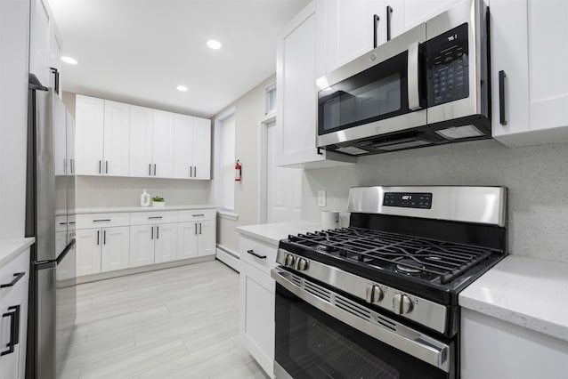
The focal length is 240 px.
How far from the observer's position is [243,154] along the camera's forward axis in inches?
143

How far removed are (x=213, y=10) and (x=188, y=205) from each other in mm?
3346

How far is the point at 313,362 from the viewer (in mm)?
1084

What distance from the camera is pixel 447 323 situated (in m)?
0.65

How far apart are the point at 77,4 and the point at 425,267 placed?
291 cm

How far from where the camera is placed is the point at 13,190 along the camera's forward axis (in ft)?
4.23

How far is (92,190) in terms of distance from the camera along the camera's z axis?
3780 mm

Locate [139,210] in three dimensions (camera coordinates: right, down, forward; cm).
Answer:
(-213, 31, 358)

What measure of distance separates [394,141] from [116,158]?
392 cm

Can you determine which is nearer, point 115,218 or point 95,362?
point 95,362

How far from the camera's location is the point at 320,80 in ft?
4.82

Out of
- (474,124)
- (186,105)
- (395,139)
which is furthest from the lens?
(186,105)

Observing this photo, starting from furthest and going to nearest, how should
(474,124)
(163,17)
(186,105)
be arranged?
(186,105) > (163,17) > (474,124)

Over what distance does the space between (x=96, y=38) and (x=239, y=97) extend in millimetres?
1795

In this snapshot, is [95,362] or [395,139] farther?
[95,362]

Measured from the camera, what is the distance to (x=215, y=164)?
4.53 m

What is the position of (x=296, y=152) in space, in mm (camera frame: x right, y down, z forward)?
(94, -268, 1770)

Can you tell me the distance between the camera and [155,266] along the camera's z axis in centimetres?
372

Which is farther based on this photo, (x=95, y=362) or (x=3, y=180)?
(x=95, y=362)

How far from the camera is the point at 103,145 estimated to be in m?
3.55

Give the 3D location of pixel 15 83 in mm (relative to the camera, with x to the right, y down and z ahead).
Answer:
(-1442, -572, 1308)

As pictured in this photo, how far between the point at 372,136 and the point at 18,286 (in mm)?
1836

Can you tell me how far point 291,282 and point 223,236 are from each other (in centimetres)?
321
